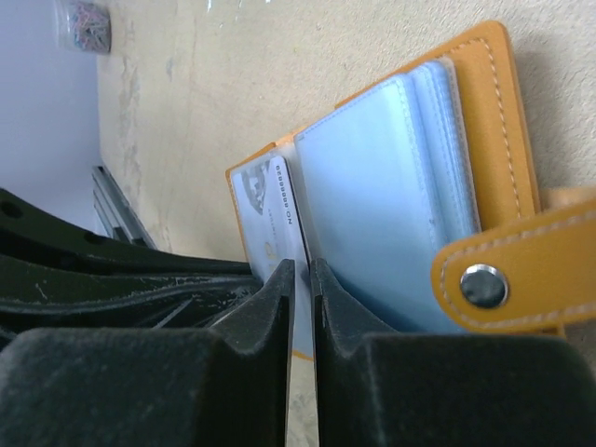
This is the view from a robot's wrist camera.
sensor-to-point (72, 38) distance = 431 millimetres
sensor-to-point (3, 328) distance = 128 millimetres
sensor-to-point (399, 257) distance = 100 millimetres
sensor-to-point (434, 127) distance = 84 millimetres
sensor-to-point (252, 306) distance = 94 millimetres
sensor-to-point (112, 40) distance = 442 millimetres
